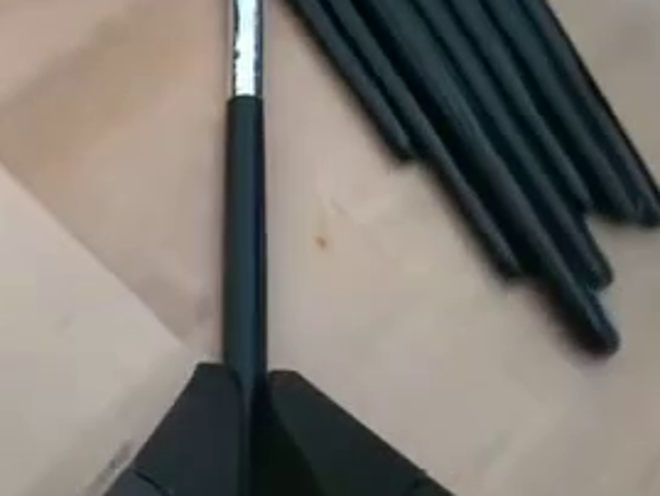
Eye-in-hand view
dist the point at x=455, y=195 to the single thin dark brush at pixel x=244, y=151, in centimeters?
around 3.1 centimeters
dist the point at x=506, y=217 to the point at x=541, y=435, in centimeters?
around 3.1 centimeters
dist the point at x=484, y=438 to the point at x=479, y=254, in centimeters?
around 2.6 centimeters
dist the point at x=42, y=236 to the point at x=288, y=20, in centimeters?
around 5.1 centimeters
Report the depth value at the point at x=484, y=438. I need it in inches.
around 4.3 inches
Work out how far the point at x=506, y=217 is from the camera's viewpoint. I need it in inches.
around 4.7 inches
